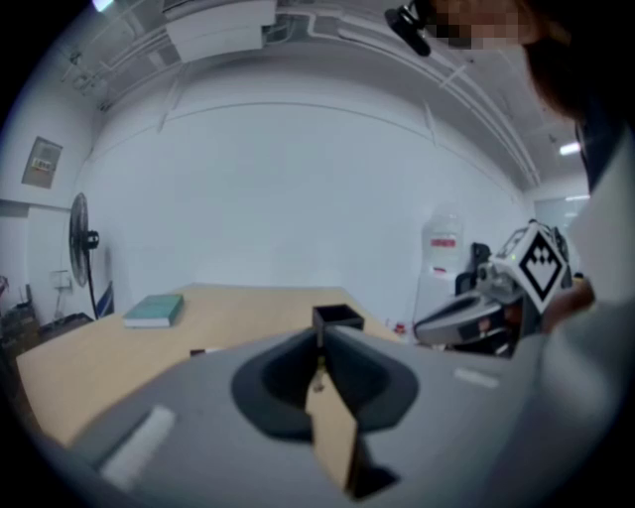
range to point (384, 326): 43.5 centimetres
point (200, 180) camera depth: 78.8 centimetres
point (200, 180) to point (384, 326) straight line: 128.8 centimetres
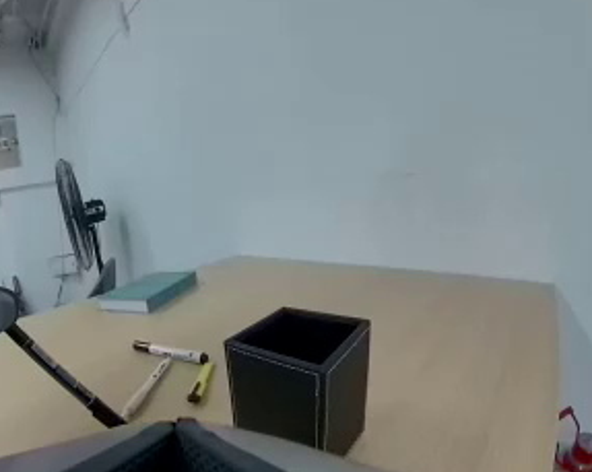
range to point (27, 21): 189.9 centimetres
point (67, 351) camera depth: 42.4 centimetres
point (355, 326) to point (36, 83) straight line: 363.3 centimetres
